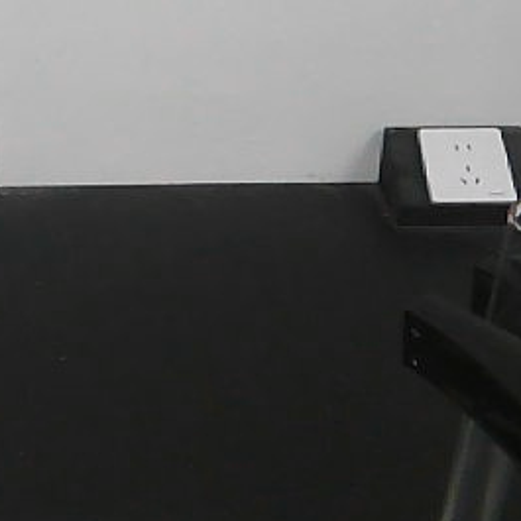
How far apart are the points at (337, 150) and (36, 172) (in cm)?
32.5
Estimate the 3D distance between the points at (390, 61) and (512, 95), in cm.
14.2
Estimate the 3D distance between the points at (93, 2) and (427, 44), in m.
0.344
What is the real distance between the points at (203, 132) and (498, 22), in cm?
32.2
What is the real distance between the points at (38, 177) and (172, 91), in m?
0.176
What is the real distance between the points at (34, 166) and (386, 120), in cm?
37.9
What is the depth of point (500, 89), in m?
1.020
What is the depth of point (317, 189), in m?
1.042
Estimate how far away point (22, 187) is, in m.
1.045
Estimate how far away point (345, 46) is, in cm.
99.2
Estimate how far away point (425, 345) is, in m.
0.284
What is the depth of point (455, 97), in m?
1.018
